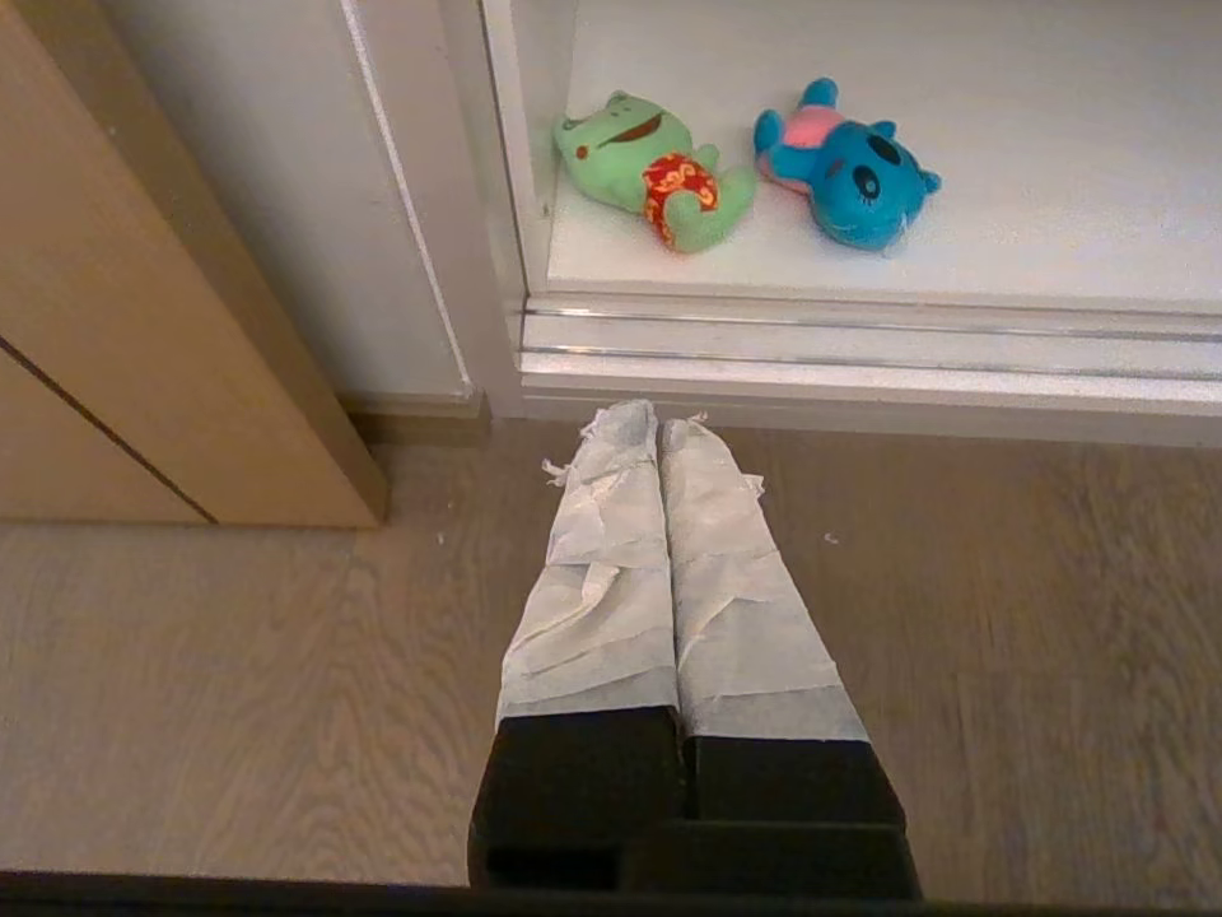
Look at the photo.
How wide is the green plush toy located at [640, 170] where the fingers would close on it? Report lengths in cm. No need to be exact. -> roughly 10 centimeters
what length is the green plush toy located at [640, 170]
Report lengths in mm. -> Somewhere around 182 millimeters.
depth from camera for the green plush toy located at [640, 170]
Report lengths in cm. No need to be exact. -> 75 centimeters from the camera.
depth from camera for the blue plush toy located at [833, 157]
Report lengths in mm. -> It's 731 millimeters away.
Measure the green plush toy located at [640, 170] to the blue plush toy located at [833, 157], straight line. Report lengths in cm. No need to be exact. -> Roughly 17 centimeters in a straight line.
